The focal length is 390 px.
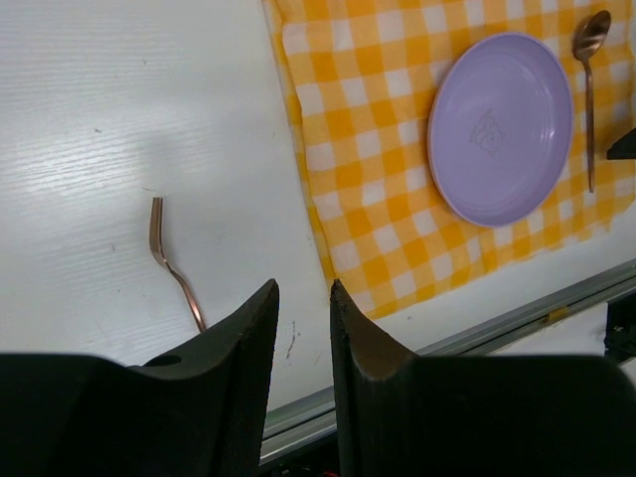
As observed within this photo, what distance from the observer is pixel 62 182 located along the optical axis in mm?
296

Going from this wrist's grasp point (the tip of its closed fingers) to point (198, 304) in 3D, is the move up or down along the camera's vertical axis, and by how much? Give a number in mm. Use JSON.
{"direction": "down", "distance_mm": 40}

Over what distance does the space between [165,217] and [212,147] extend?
0.233ft

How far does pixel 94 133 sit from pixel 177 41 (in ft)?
0.318

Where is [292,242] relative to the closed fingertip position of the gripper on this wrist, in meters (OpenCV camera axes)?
(-0.018, -0.016, 0.226)

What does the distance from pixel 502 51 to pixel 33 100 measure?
1.403ft

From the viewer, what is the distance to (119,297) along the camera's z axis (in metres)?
0.328

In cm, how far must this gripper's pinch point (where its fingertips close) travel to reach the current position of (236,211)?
21.6

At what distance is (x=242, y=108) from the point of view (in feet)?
1.096

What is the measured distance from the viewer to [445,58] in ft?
1.275

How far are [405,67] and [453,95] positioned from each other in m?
0.061

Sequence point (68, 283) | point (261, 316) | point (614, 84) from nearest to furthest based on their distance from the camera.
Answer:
point (261, 316) → point (68, 283) → point (614, 84)

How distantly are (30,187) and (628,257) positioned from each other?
74.3 centimetres

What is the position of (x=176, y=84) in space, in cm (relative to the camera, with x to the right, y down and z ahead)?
(-11.4, -12.6, 31.2)

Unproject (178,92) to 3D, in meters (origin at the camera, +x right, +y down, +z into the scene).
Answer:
(-0.113, -0.121, 0.313)

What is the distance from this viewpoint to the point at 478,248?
447 millimetres

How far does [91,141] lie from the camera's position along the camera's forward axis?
0.977ft

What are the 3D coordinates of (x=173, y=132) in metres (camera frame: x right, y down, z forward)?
(-0.118, -0.090, 0.318)

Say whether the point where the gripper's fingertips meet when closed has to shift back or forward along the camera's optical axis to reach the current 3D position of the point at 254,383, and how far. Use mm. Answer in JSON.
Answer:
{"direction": "back", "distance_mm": 51}

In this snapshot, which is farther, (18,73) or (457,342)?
(457,342)

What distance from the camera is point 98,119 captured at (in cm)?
29.7

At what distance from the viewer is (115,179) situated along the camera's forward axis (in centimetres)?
30.9

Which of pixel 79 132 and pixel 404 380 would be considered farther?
pixel 79 132

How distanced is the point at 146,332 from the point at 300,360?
15.3 centimetres

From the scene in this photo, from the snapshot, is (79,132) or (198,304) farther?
(198,304)

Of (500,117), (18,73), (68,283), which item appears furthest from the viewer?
(500,117)

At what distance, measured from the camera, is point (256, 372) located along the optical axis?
10.2 centimetres
